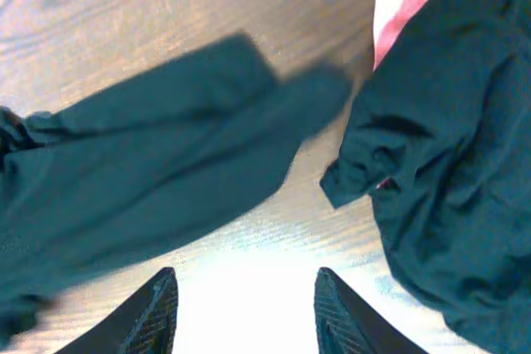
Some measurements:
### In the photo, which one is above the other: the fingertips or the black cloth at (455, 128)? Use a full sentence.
The black cloth at (455, 128) appears above the fingertips in the photo.

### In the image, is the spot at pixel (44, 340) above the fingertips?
No.

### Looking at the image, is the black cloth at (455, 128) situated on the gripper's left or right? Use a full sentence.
To grasp the black cloth at (455, 128), the jaws have to slide right.

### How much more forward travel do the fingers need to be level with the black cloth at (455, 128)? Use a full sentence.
The along-axis distance from the fingertips to the black cloth at (455, 128) works out to 18.3 cm.

